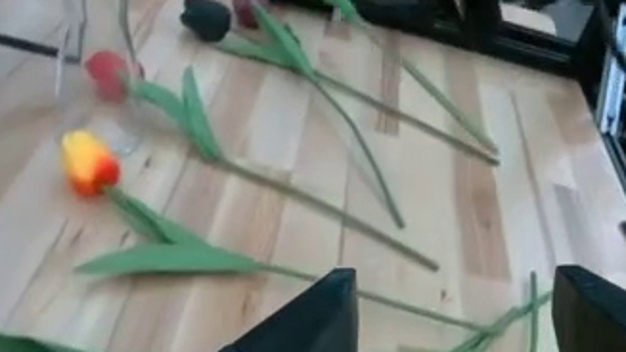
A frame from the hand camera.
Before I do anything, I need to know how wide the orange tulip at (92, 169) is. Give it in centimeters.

That'd be about 2.9 cm.

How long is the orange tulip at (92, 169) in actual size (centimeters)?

Approximately 4.5 cm.

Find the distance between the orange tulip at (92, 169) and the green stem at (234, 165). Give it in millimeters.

Roughly 105 mm in a straight line.

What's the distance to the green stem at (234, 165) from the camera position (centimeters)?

Approximately 47.3 cm.

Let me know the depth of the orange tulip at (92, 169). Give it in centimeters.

About 39.4 cm.

